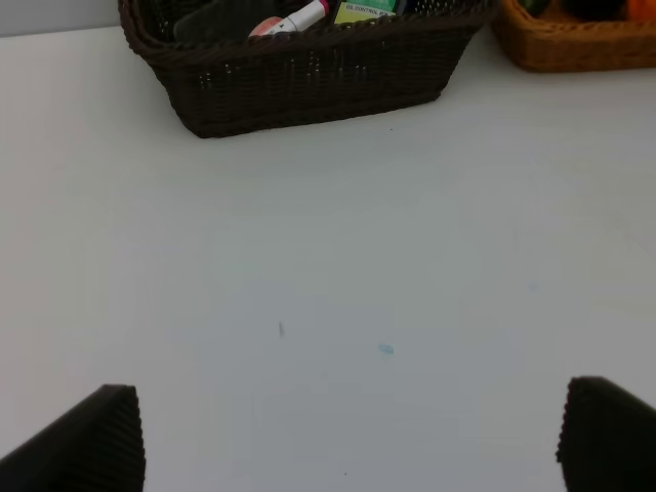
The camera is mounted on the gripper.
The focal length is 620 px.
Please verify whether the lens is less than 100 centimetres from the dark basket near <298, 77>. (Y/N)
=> Y.
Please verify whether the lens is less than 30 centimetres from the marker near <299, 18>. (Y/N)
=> N.
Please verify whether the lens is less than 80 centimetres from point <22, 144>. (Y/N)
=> Y.
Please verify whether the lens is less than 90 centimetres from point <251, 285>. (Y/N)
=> Y.
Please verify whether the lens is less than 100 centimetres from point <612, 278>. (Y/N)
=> Y.
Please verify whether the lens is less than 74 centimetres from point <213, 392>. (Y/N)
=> Y.
